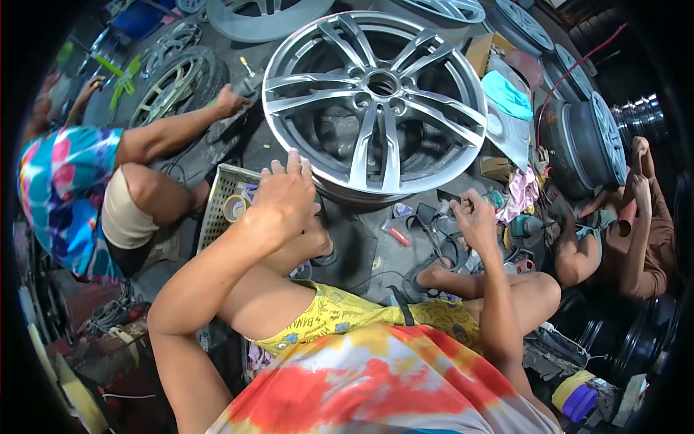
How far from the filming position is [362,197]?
627 millimetres

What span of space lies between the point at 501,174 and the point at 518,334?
1.993ft

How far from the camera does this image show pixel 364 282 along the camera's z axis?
75.6 centimetres

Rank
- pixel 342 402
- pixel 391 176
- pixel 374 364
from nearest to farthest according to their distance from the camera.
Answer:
pixel 342 402 → pixel 374 364 → pixel 391 176

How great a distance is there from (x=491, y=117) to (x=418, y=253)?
21.76 inches

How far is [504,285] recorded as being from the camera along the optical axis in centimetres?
32.7

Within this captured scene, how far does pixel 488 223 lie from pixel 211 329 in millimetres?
651

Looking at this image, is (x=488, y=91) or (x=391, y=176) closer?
(x=391, y=176)

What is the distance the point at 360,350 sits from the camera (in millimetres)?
274

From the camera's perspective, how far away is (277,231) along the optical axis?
0.223 meters

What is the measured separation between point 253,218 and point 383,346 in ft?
0.784

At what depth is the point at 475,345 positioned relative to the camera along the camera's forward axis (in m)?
0.373

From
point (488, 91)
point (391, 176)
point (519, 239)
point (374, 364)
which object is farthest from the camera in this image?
point (519, 239)

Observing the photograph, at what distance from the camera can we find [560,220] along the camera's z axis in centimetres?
72.2

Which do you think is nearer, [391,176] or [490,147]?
[391,176]

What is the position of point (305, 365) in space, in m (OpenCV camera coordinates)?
(-0.058, 0.173, 0.231)

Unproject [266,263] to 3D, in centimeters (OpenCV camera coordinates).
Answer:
(-15.5, 6.7, 37.3)

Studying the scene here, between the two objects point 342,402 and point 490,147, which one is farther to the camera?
point 490,147

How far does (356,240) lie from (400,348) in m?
0.482

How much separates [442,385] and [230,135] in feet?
3.110

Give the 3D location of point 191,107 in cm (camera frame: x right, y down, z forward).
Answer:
(-56.0, -41.0, 53.6)

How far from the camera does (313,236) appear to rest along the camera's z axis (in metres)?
0.591

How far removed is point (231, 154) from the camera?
2.420 ft
